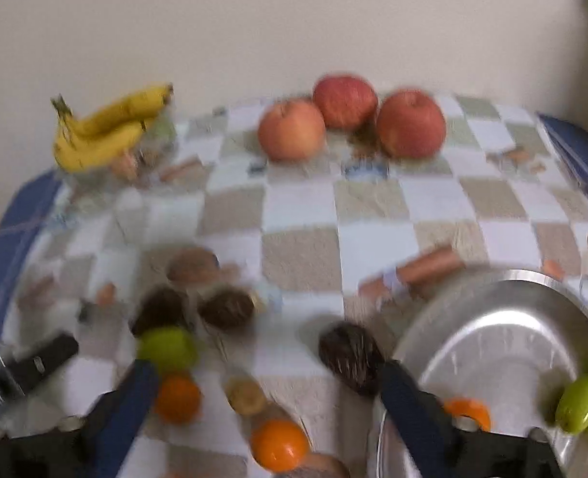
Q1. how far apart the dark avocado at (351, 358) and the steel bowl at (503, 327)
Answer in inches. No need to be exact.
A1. 5 inches

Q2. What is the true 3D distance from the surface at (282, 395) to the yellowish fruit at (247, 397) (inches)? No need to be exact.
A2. 1 inch

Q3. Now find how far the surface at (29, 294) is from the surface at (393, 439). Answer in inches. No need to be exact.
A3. 18 inches

